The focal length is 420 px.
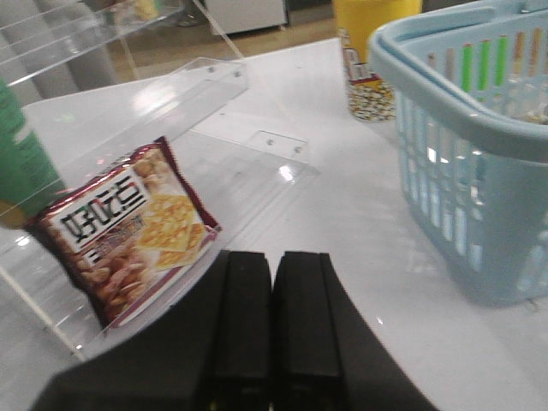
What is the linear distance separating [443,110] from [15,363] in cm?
41.0

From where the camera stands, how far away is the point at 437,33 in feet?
1.312

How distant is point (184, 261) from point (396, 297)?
0.673 feet

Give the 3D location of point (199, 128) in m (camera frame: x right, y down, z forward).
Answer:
(-0.121, -0.093, 0.680)

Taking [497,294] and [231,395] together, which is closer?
[231,395]

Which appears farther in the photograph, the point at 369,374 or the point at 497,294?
the point at 497,294

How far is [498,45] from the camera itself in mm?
416

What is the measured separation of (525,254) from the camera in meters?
0.306

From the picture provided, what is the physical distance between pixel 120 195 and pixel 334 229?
0.725ft

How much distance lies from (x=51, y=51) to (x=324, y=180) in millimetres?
323

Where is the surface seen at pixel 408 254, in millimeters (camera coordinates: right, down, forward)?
(130, 67, 412)

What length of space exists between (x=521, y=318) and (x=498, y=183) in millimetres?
136

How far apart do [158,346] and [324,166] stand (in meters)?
0.487

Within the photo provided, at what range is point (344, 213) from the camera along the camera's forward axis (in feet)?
1.549

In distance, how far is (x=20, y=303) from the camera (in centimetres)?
43.2

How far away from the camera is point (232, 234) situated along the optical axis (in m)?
0.470

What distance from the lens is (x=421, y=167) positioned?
38.5 cm

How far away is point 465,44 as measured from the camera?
40.8cm

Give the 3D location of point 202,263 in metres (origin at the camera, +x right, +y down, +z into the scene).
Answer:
(-0.075, 0.080, 0.439)

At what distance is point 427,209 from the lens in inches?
15.97

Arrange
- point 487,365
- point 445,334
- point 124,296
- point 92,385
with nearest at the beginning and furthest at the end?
point 92,385 → point 487,365 → point 445,334 → point 124,296

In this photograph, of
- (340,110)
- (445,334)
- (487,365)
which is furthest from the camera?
(340,110)

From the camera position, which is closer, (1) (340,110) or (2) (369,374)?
(2) (369,374)
